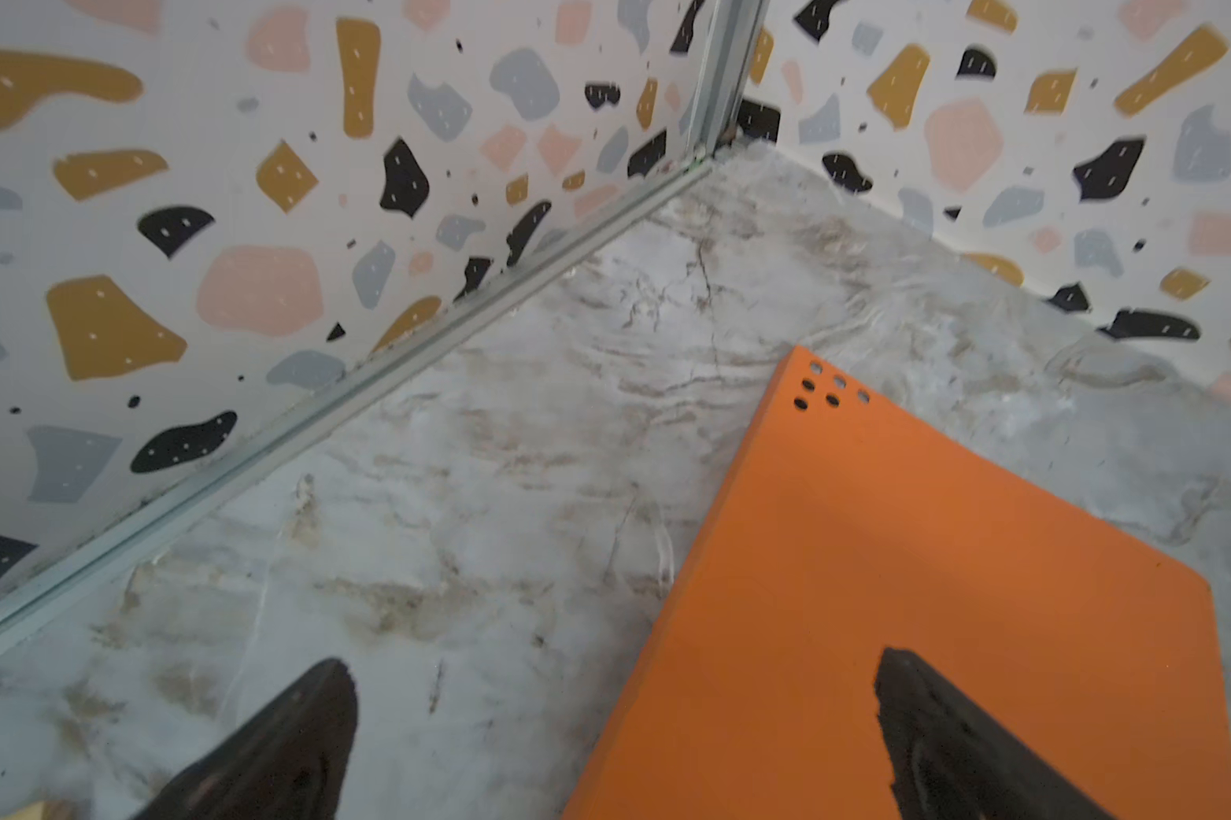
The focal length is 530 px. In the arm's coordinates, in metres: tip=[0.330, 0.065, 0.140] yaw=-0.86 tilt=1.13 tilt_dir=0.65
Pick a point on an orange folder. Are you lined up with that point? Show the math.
Orange folder: at (870, 542)
Going straight down, the gripper lands at: (563, 766)
Offset right in the picture ≈ 0.143 m
Offset up in the picture ≈ 0.082 m
Picture right, in the arm's axes = (cos(yaw), sin(yaw)) = (cos(-0.86), sin(-0.86)) = (0.652, -0.758)
Picture up, in the arm's axes = (-sin(yaw), cos(yaw)) = (0.758, 0.652)
Move = offset right · picture right + offset up · picture up = 0.143 · (0.652, -0.758) + 0.082 · (0.758, 0.652) = (0.155, -0.055) m
Target = tip + move = (0.330, 0.065) + (0.155, -0.055) = (0.485, 0.010) m
Length of the move = √(0.155² + (-0.055)²) = 0.164 m
Lined up (within 0.02 m)? 0.164 ≥ 0.02, so no
